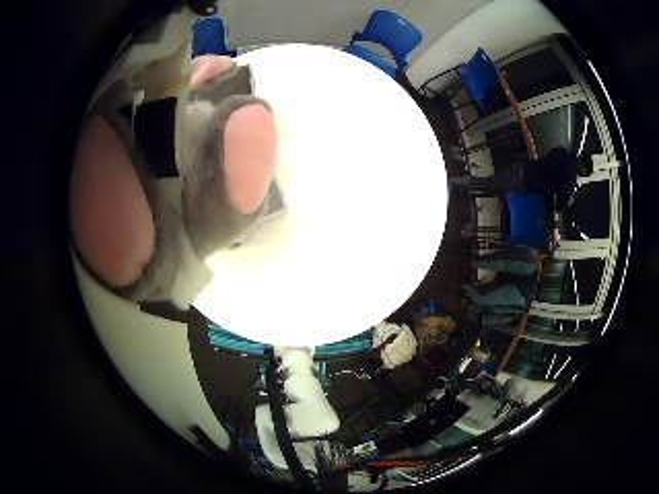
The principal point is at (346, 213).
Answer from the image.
Question: what's the real distance point x=470, y=274 to point x=336, y=254
Give it in metres. Format: JSON
Answer: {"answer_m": 2.55}

Question: Which of point x=429, y=169 and point x=441, y=97 is the camera farther from? Format: JSON
Answer: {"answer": "point x=441, y=97"}

Question: What's the length of the vector from point x=476, y=196 to point x=441, y=97? Give it in metres. Format: JSON
Answer: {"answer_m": 1.93}

Question: How far into the scene is point x=476, y=196, counting from the camera? Give it in metres. Format: JSON
Answer: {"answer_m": 1.31}

